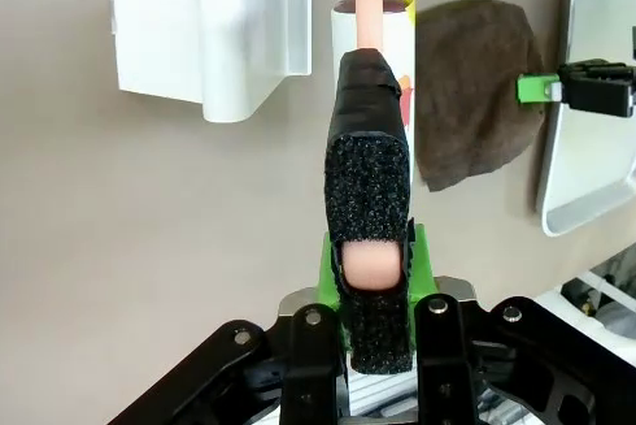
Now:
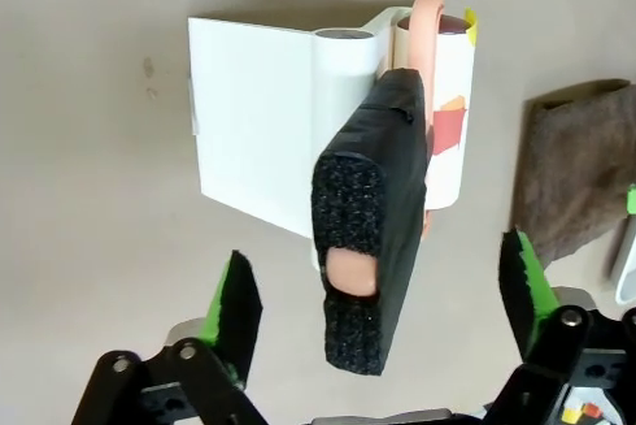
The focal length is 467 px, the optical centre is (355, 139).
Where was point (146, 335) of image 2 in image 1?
[73, 239]
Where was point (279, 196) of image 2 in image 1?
[179, 67]
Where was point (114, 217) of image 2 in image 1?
[46, 112]
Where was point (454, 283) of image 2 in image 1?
hidden
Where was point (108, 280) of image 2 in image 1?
[39, 177]
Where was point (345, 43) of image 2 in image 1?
out of view
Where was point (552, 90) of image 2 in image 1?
[438, 6]
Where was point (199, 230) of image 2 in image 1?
[118, 125]
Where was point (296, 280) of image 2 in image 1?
[209, 180]
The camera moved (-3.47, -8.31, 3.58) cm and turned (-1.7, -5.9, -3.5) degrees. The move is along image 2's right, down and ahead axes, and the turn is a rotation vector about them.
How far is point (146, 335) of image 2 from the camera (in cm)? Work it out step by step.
In image 1: (73, 239)
Lens distortion: too large to triangulate
Depth by eye ≈ 28.3 cm
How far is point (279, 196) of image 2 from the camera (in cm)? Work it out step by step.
In image 1: (179, 67)
Lens distortion: too large to triangulate
Depth by eye ≈ 22.7 cm
